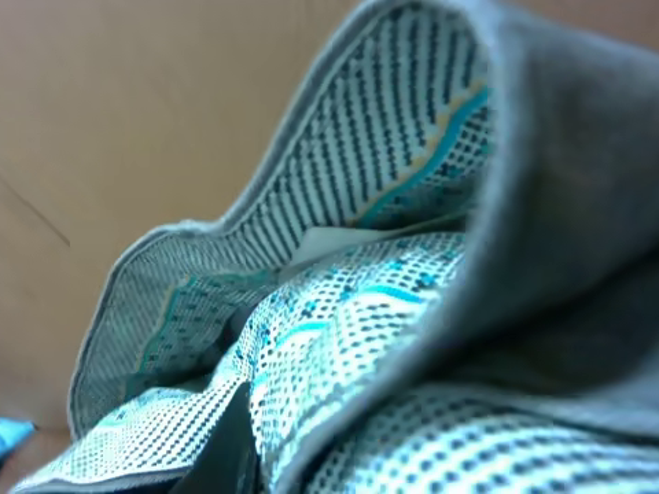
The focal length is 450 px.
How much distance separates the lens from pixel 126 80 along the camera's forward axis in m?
0.236

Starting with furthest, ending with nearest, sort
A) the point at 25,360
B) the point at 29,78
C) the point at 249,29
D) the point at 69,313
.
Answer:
the point at 25,360, the point at 69,313, the point at 29,78, the point at 249,29

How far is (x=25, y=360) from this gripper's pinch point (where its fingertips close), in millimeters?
571

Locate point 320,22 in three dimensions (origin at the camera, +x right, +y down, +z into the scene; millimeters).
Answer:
(-4, -101, 200)

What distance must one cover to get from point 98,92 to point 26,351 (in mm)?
405

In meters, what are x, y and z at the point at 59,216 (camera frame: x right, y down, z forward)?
(-0.208, -0.024, 0.323)

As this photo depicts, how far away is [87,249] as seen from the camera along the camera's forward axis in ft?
1.120

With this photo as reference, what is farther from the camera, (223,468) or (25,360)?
(25,360)

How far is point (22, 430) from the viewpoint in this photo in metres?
0.695

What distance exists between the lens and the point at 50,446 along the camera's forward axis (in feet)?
2.106

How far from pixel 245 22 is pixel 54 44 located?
0.384ft

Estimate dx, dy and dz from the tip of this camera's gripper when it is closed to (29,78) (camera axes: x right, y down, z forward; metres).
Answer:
(-0.171, -0.136, 0.155)

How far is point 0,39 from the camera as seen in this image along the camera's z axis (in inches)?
9.36

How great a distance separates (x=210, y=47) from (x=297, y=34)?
0.045 m

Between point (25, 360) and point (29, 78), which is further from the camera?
point (25, 360)

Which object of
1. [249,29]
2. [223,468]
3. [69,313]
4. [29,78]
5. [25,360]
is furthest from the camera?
[25,360]

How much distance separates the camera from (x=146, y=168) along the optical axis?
0.274 meters

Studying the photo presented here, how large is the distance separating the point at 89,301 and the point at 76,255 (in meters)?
0.061

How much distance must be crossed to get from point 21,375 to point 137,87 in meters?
0.515

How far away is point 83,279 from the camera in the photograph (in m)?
0.370

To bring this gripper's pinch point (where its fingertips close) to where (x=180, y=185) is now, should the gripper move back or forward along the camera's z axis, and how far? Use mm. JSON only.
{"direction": "forward", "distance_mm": 182}

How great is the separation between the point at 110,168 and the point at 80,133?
27 mm

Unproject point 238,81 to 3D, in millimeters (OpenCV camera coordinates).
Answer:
(-47, -85, 224)

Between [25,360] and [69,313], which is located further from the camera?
[25,360]

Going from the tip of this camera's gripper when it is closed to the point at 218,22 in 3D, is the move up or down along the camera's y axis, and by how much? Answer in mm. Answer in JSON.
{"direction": "up", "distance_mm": 142}

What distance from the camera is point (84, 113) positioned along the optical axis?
25.6cm

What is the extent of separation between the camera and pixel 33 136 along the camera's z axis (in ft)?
0.911
